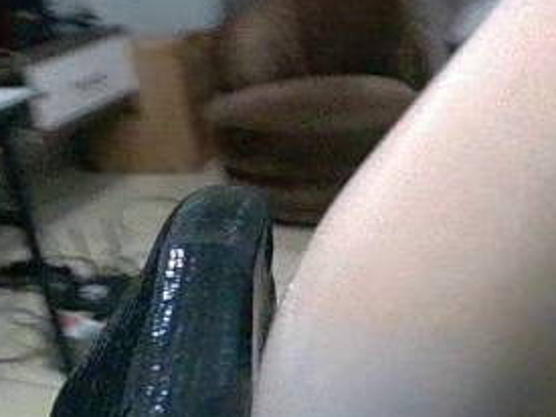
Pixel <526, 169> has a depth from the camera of 69 millimeters.
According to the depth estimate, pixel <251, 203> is 103 millimeters from the camera.
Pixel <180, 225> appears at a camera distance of 91 millimeters.
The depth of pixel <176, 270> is 71 millimeters.
